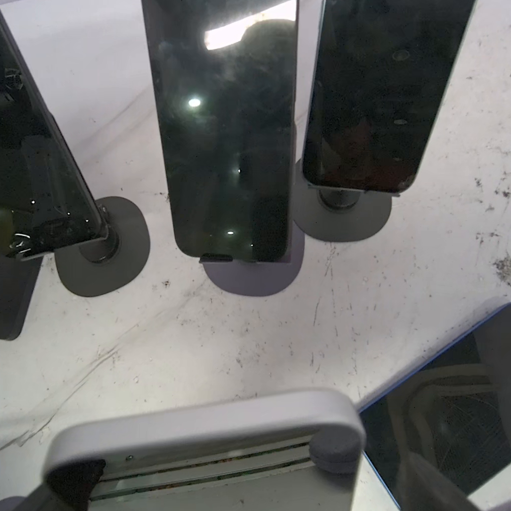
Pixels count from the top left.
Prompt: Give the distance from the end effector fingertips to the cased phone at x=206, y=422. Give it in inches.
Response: The cased phone at x=206, y=422 lies roughly 1.5 in from the fingertips.

